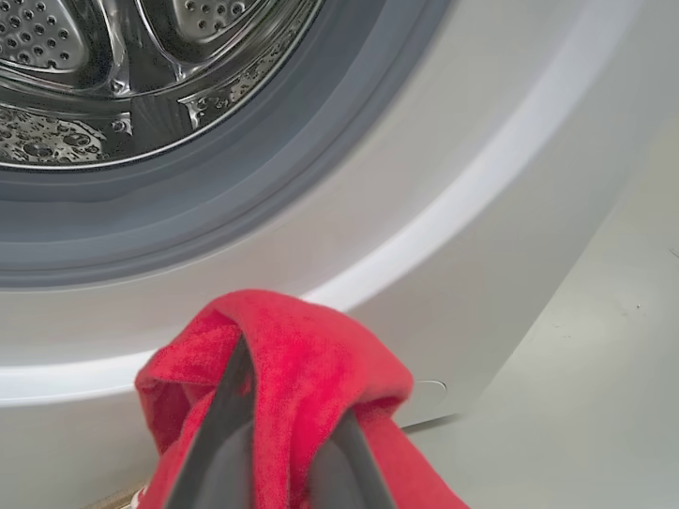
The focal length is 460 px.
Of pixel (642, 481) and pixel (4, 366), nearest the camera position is pixel (4, 366).
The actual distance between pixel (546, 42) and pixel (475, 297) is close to 5.8 inches.
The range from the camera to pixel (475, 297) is 11.5 inches.
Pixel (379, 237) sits 9.4 inches from the camera.
